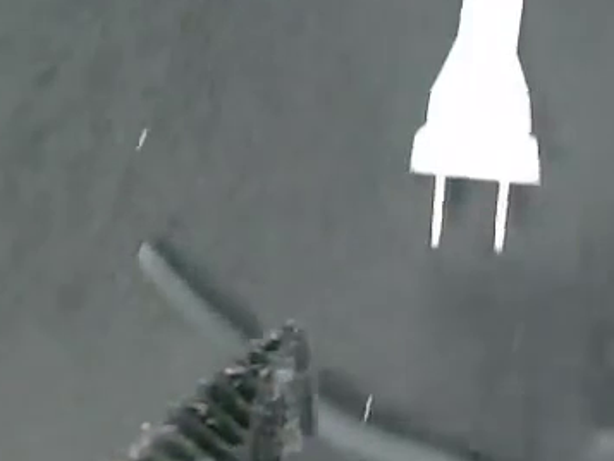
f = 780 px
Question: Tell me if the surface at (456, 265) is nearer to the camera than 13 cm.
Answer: no

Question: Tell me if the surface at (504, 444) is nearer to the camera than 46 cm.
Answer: yes

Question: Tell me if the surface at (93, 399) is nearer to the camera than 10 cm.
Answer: no

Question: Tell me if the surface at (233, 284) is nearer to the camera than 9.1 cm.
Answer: no

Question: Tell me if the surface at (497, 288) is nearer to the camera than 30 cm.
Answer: yes

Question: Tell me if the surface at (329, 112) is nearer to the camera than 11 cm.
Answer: no

